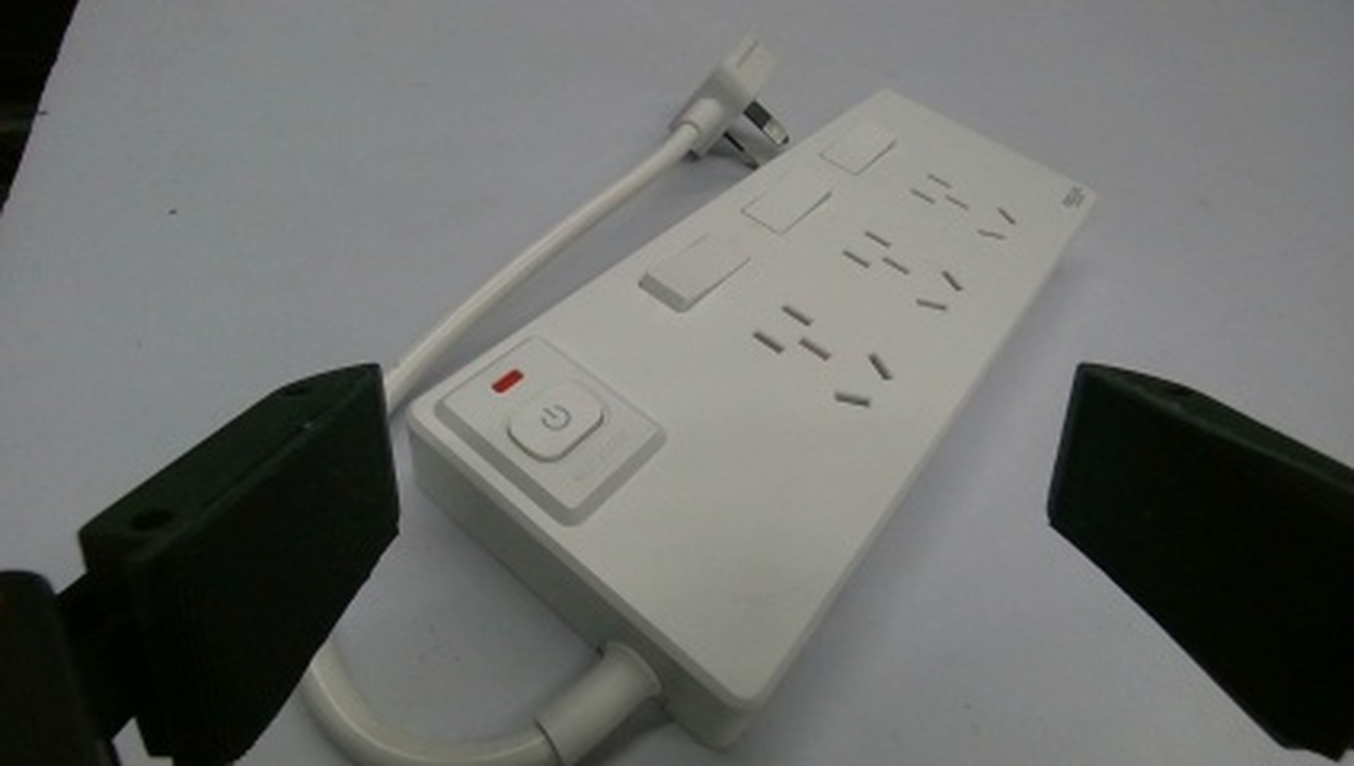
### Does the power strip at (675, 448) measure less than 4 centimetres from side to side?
no

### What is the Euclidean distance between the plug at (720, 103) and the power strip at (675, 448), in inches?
about 5.5 inches

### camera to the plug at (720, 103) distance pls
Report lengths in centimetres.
about 23.0 centimetres

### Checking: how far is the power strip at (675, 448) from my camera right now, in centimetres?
about 14.0 centimetres

